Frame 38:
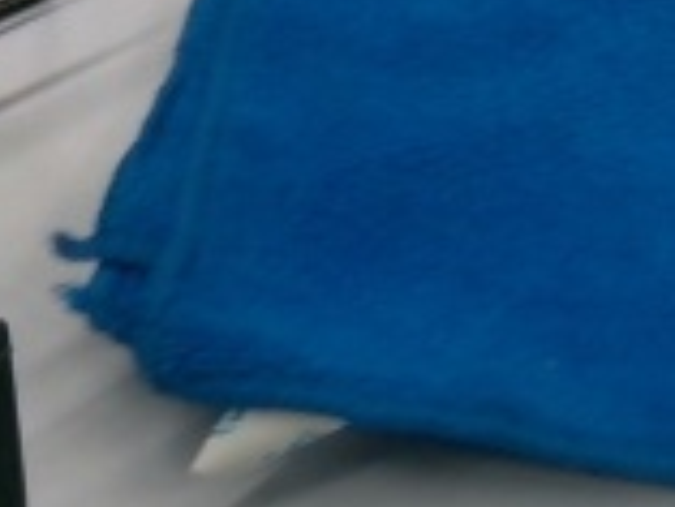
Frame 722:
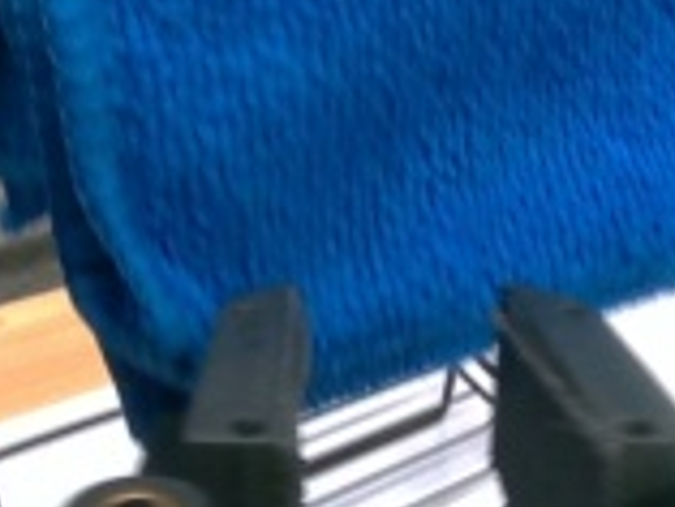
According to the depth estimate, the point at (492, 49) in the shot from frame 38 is 21.1 centimeters from the camera.
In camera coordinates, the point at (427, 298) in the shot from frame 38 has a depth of 16.9 centimeters.
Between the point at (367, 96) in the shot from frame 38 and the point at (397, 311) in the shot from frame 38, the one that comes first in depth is the point at (397, 311) in the shot from frame 38.
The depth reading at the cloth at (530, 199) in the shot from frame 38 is 18.7 centimeters.
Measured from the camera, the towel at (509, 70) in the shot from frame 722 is 13.9 centimeters away.
